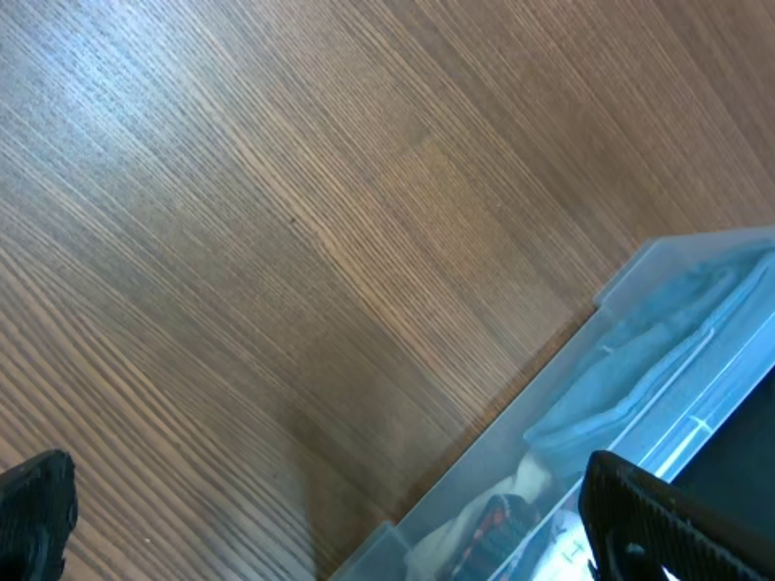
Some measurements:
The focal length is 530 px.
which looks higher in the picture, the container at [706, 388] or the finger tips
In the picture, the container at [706, 388] appears higher than the finger tips.
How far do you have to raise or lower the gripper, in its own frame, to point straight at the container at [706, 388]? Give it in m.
Go 0.063 meters down.
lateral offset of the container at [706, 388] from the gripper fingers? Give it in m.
It comes to 0.161 meters right.
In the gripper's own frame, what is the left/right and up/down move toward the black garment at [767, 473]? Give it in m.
It's 0.218 meters right and 0.124 meters down.
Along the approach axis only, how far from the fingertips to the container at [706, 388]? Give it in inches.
4.4 inches more.
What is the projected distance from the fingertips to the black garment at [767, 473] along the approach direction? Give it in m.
0.123 meters along the approach axis.
